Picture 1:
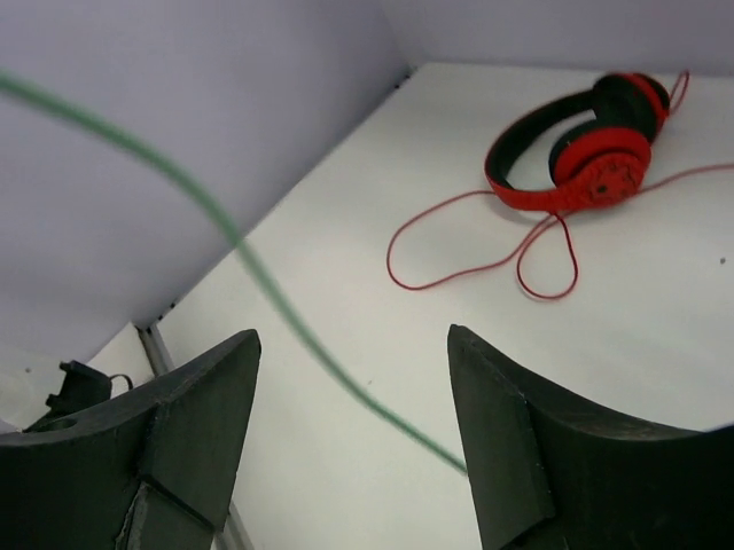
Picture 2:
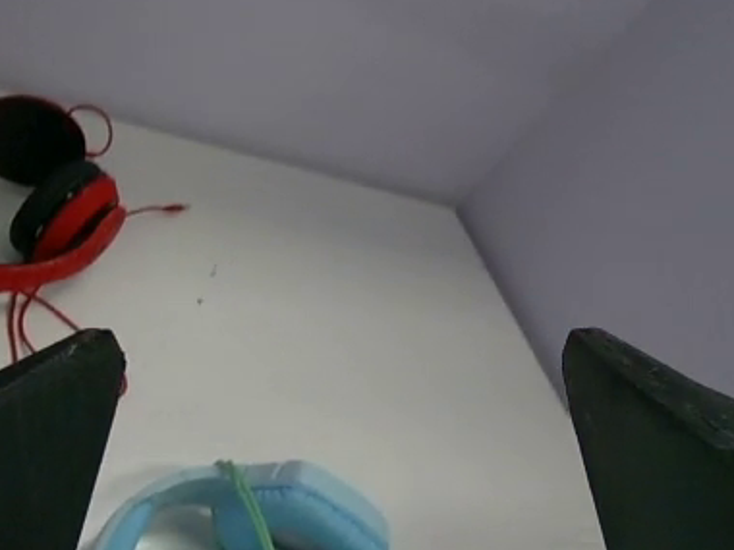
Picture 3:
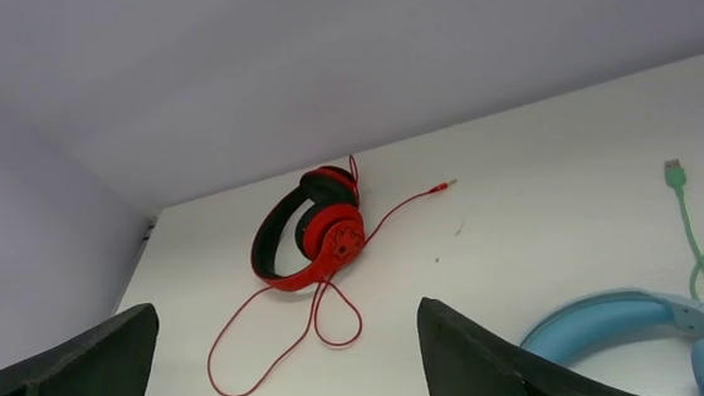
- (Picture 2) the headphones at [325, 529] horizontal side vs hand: left
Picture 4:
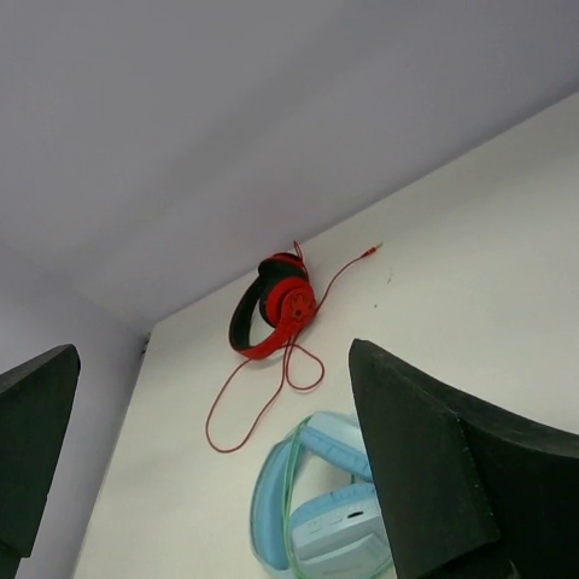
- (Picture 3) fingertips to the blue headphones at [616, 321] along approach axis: 5.3 in
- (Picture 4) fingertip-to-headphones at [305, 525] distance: 14.3 in
